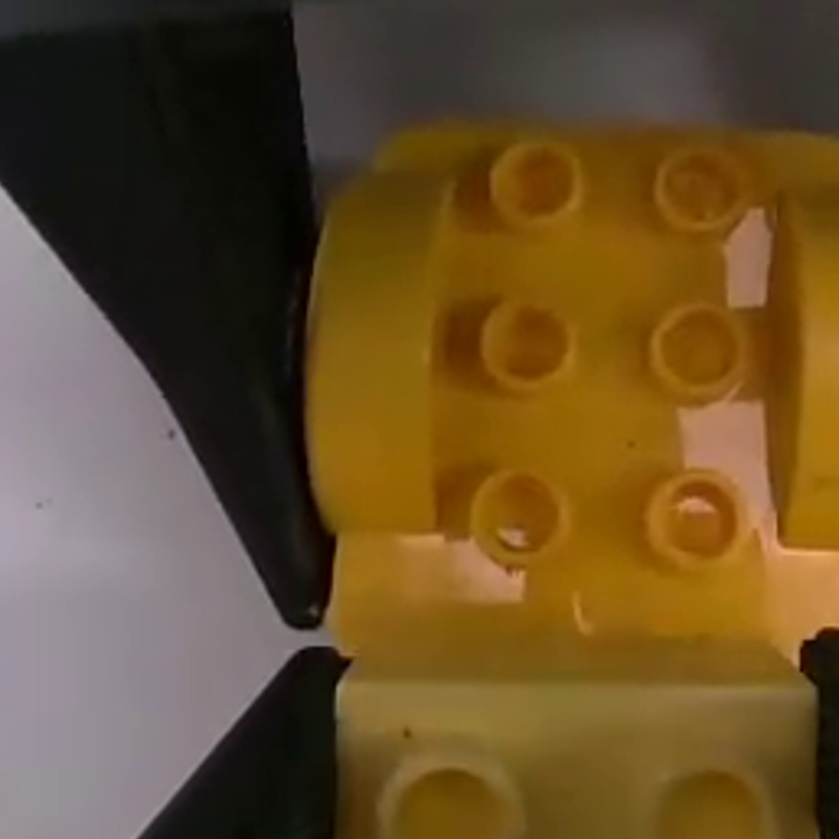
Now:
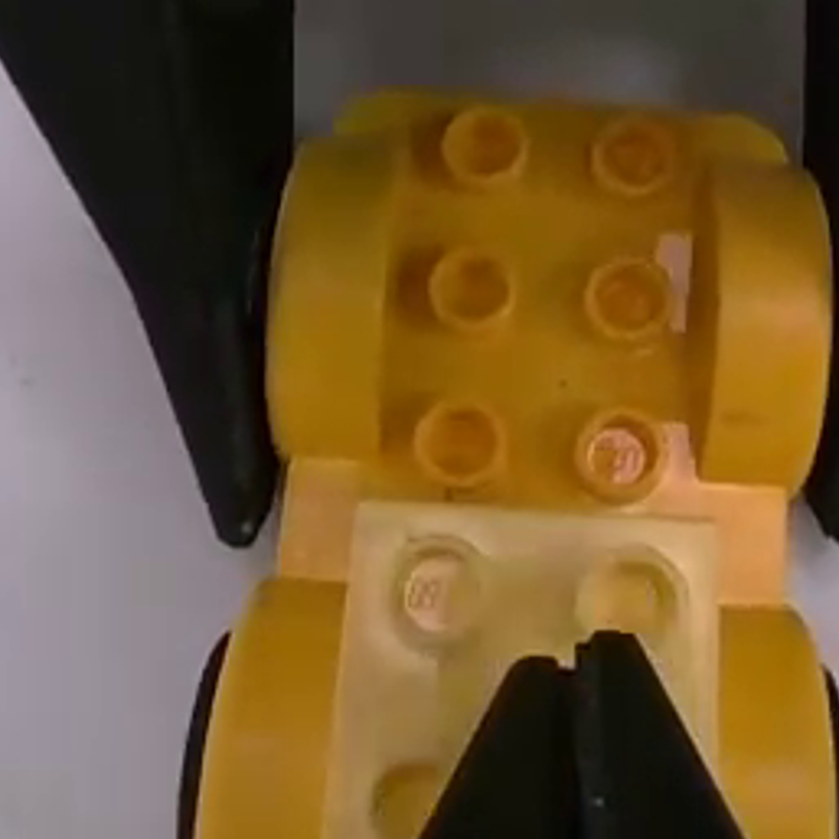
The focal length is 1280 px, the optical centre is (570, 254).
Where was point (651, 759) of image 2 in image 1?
on the gripper
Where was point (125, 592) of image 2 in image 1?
[173, 713]
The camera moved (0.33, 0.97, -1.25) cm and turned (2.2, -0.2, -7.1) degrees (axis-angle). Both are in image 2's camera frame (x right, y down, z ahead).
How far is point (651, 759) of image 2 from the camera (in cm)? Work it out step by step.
Same point in image 1: it moves with the camera, so can't triangulate
Estimated depth ~ 7.3 cm
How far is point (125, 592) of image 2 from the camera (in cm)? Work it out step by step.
Same point in image 1: (173, 713)
Lens distortion: small
Without the rotation = (173, 713) rotated by (-2.2, 0.2, 7.1) degrees = (115, 715)
Shift in y = 715 - 592 = 123 px
Pixels from centre = 715 - 254 = 461 px
Depth = (focal length * move down - pixels from centre * move ahead) / shift = (1280 * 0.97 - 461 * (-1.25)) / 123 = (1241.6 - (-576.25)) / 123 = 1817.85 / 123 = 14.8 cm
